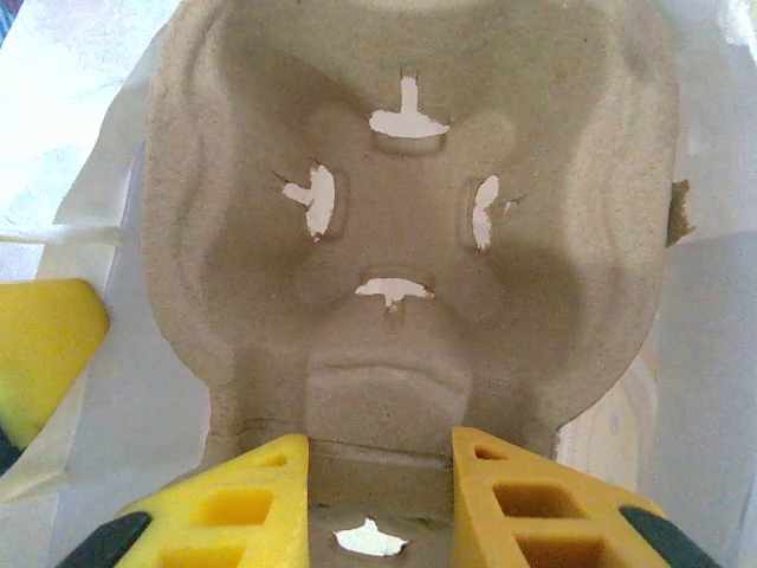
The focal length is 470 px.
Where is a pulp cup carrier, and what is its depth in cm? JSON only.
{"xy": [402, 178], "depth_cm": 13.5}
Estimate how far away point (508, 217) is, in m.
0.119
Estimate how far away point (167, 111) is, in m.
0.096
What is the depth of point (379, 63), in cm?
11.5
